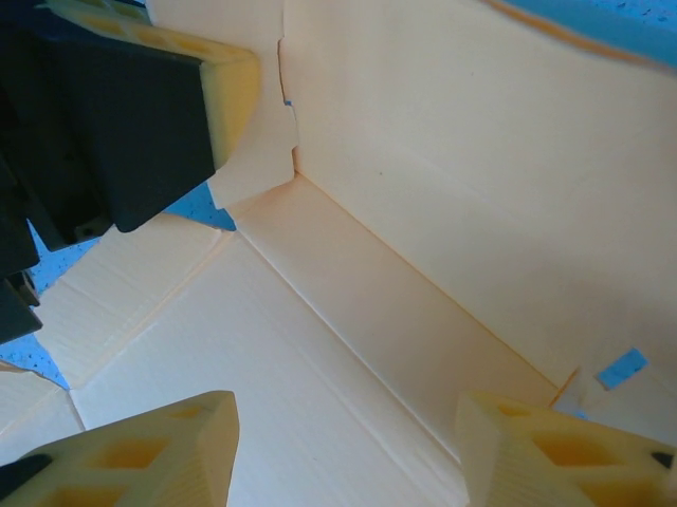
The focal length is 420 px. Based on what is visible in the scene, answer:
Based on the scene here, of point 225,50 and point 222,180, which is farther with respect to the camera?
point 222,180

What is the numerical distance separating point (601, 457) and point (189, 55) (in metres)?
0.128

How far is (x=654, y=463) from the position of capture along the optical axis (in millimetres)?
61

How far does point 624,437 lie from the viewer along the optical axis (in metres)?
0.068

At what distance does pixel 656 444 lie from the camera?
6.6cm

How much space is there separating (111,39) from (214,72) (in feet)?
0.082

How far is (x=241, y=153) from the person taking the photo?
159 mm

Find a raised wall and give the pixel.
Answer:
(456, 160)

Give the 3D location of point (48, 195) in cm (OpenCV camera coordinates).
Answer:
(-8.0, -1.7, 11.2)

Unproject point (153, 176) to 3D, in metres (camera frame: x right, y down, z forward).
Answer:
(-0.055, -0.024, 0.123)

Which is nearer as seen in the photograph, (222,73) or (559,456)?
(559,456)

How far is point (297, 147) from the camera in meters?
0.174

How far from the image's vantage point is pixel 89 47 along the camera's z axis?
93 millimetres

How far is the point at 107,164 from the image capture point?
4.38 inches

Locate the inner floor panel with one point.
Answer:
(316, 360)

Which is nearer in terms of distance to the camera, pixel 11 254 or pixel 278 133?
pixel 11 254

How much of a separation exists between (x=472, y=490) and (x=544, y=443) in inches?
0.89

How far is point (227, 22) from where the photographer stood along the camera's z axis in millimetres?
127

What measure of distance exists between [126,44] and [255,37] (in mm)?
47
